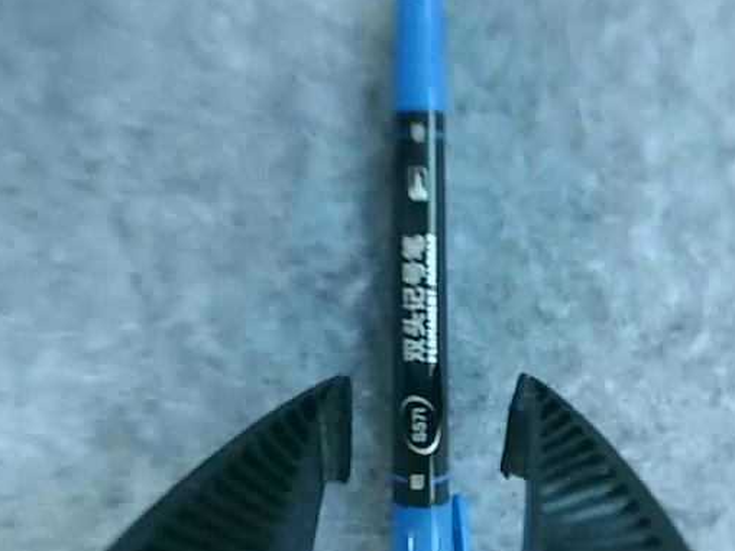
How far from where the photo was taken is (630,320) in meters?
0.14

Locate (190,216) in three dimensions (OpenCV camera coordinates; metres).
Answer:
(-0.034, -0.011, 0.127)

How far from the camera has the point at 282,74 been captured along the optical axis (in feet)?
0.42

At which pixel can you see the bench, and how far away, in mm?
(112,185), 125 mm

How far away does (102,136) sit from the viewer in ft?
0.41

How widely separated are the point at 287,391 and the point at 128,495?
1.39 inches

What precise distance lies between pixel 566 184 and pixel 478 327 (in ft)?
0.12

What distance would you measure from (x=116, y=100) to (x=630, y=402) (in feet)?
0.40

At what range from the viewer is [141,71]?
0.12 metres

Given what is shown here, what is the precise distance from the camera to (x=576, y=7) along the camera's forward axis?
0.14 metres

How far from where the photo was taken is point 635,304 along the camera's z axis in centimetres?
13.8

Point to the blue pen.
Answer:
(421, 214)

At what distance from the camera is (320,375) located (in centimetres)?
13.1

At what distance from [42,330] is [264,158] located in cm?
5.2

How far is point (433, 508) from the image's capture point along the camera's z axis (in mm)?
124

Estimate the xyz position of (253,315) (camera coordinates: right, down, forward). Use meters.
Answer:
(-0.022, 0.008, 0.129)
